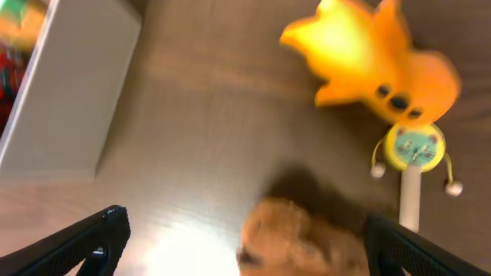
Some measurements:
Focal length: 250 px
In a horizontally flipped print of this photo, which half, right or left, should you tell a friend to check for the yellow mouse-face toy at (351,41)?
left

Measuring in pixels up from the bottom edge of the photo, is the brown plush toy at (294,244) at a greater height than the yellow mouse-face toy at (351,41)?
no

